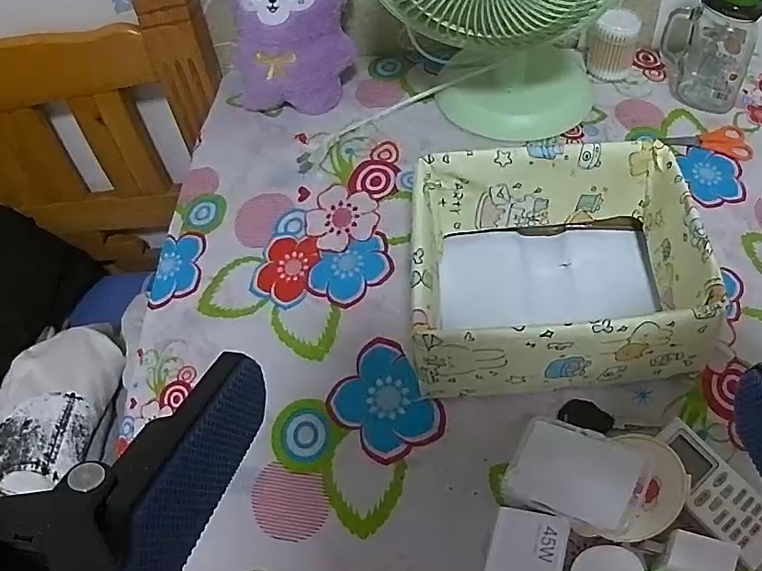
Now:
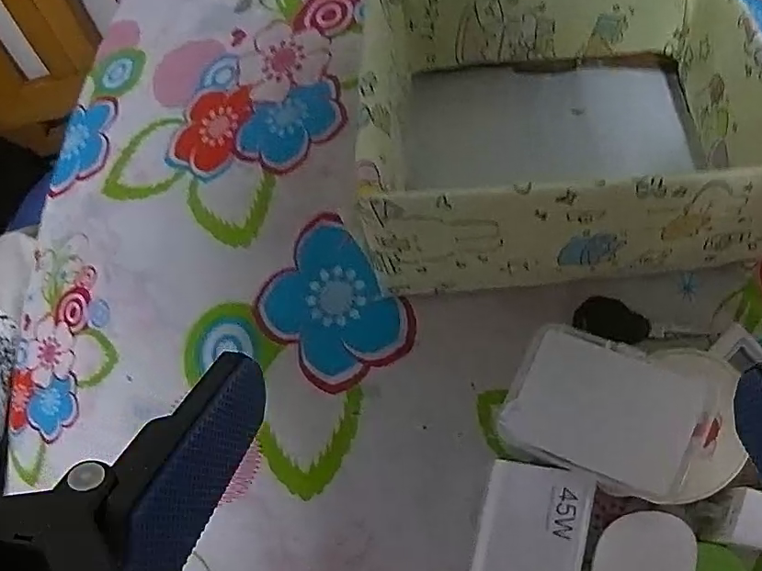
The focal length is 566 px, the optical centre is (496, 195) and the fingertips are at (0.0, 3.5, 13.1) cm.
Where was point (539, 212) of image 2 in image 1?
[529, 343]
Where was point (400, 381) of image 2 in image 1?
[434, 457]
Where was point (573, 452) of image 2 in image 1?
[554, 501]
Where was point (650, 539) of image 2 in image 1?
[609, 563]
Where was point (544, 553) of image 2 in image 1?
out of view
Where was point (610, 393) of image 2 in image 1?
[580, 462]
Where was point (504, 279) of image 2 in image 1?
[508, 387]
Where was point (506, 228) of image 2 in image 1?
[508, 353]
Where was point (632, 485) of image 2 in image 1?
[597, 526]
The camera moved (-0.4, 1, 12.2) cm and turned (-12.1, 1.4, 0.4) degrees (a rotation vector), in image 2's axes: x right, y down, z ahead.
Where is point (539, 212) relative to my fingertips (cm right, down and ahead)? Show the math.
Same point in image 1: (529, 343)
Lens distortion: too large to triangulate
Estimated depth ≈ 21.1 cm
Right of the camera = (x - centre x) · depth / focal length = (539 - 496) · 21.1 / 566 = 1.6 cm
Down from the camera = (y - centre y) · depth / focal length = (212 - 195) · 21.1 / 566 = 0.6 cm
From the fingertips = (right, down, depth) - fingertips = (1.6, 0.6, 21.1) - (0.0, 3.5, 13.1) = (1.6, -2.9, 8.0) cm
Would the fingertips close on that exact spot? no
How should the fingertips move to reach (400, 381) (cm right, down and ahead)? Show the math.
Same point in image 1: (434, 457)
Lens distortion: too large to triangulate
Estimated depth ≈ 26.0 cm
Right of the camera ≈ -4.6 cm
Down from the camera ≈ 9.0 cm
From the fingertips = (right, down, depth) - fingertips = (-4.6, 9.0, 26.0) - (0.0, 3.5, 13.1) = (-4.6, 5.5, 12.9) cm
Would the fingertips close on that exact spot? no
